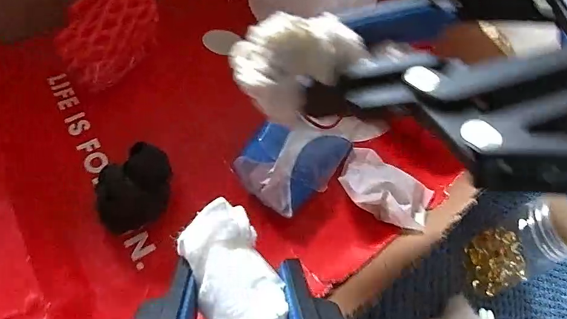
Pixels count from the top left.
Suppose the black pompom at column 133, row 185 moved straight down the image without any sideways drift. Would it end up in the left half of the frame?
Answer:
yes
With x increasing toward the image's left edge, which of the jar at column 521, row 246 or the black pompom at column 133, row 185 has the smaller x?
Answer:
the jar
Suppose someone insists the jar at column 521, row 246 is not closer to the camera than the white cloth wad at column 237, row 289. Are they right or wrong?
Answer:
right
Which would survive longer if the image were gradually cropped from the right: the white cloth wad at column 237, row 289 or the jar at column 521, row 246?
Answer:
the white cloth wad
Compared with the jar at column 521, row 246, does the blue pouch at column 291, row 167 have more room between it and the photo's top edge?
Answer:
no
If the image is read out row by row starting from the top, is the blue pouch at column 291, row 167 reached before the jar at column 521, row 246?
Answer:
yes
